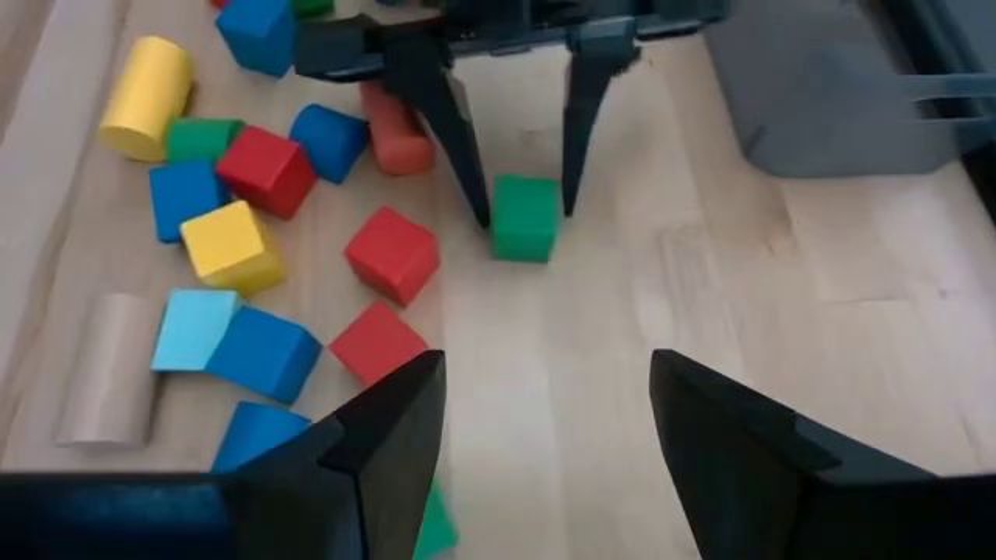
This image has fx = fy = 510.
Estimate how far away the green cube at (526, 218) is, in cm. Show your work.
Real span ≈ 4.0 cm
Endpoints: (523, 261), (529, 177)
Apparent span = √((529 − 523)² + (261 − 177)²) = 84 px
Depth = focal length × real span ÷ apparent span = 510 × 4.0 ÷ 84 = 24.3 cm
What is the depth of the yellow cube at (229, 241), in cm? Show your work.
Real span ≈ 4.1 cm
Endpoints: (217, 210), (250, 294)
Apparent span = √((250 − 217)² + (294 − 210)²) = 90 px
Depth = focal length × real span ÷ apparent span = 510 × 4.1 ÷ 90 = 23.2 cm
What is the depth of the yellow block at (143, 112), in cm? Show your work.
Real span ≈ 6.5 cm
Endpoints: (127, 154), (171, 43)
Apparent span = √((171 − 127)² + (154 − 43)²) = 119 px
Depth = focal length × real span ÷ apparent span = 510 × 6.5 ÷ 119 = 27.9 cm
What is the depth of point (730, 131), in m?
0.292
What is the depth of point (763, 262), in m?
0.259
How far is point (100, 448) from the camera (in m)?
0.213
